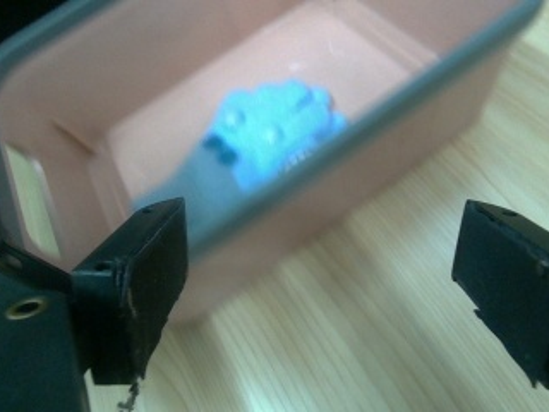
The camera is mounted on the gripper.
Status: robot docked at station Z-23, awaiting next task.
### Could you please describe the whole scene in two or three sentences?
A pink open bin with a grey rim sits on a light surface with a wood grain. Inside it is a blurry, bright blue, bumpy object with a duller grey-blue part beside it. Two black gripper fingers reach in from the left and right edges of the view.

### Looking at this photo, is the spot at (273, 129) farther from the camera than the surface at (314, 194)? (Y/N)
Y

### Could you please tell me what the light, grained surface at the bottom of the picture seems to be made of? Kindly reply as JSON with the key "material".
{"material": "wood or a wood-look laminate"}

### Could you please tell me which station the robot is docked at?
The robot is docked at station Z-23.

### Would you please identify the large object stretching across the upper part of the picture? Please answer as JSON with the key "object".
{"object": "pink bin with a grey rim"}

